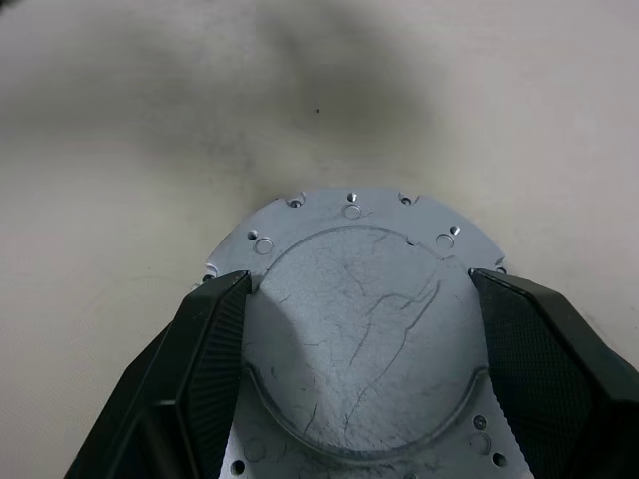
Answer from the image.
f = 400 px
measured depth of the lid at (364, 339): 0.090 meters
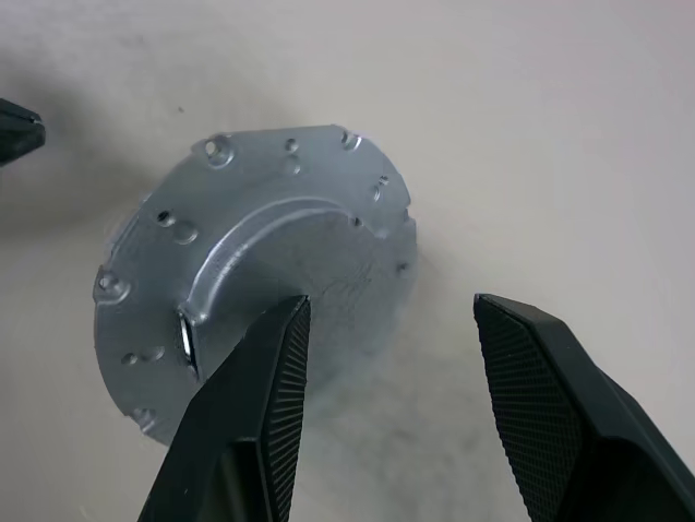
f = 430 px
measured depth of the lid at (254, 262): 0.094 meters
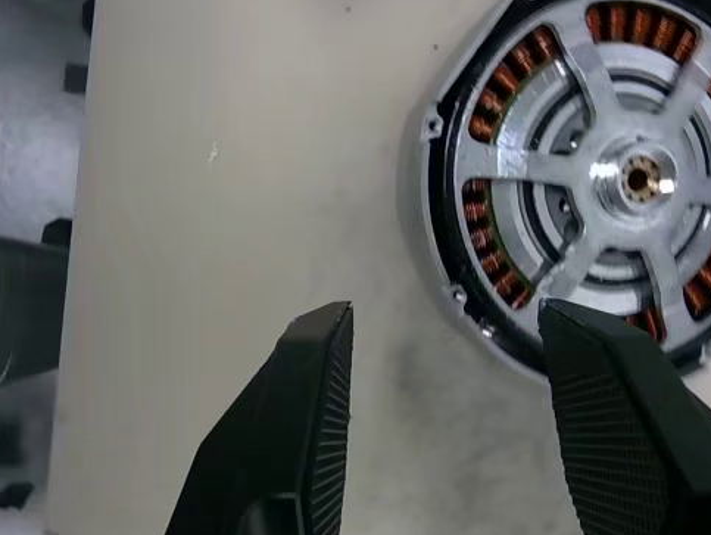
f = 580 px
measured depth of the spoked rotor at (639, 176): 0.124 meters
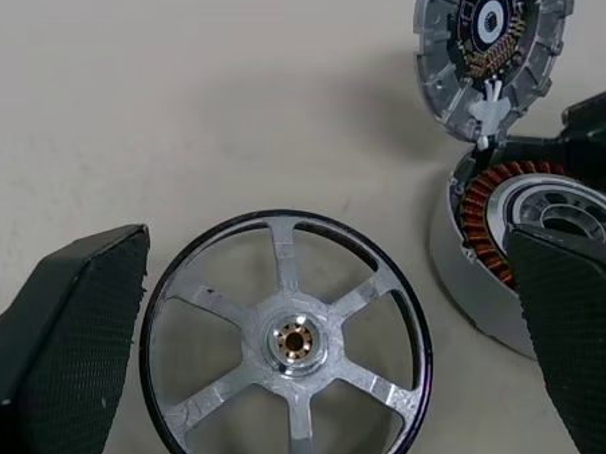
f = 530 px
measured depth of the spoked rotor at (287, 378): 0.139 meters
